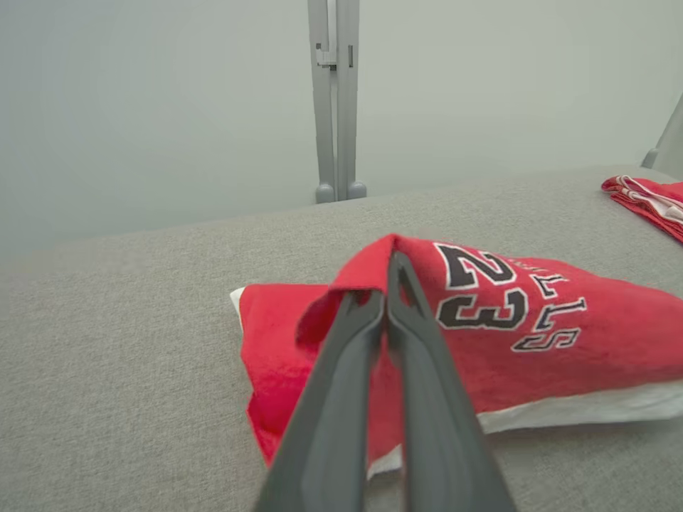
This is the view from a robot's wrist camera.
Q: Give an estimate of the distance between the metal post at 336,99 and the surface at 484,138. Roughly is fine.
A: 35 cm
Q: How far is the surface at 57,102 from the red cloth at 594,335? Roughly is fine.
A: 72 cm
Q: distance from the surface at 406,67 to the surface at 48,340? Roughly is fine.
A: 63 cm
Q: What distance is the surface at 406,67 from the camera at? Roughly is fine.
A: 62 cm
